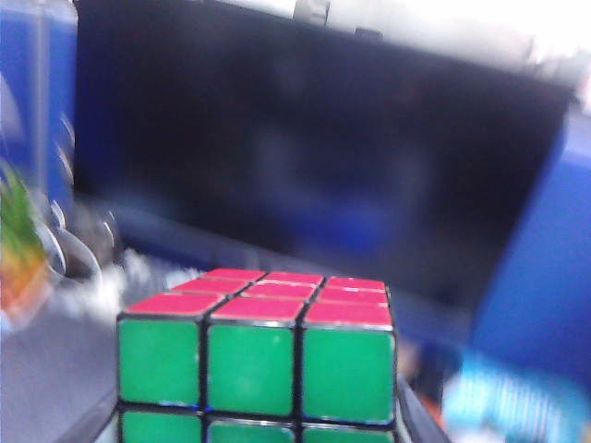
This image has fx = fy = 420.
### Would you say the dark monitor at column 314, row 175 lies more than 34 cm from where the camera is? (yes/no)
yes

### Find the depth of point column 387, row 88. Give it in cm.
47.3 cm

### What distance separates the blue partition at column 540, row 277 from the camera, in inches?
24.4 in

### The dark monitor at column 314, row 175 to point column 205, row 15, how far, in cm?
22.8 cm

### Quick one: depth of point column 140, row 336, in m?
0.085 m

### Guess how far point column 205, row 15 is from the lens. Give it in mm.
497 mm

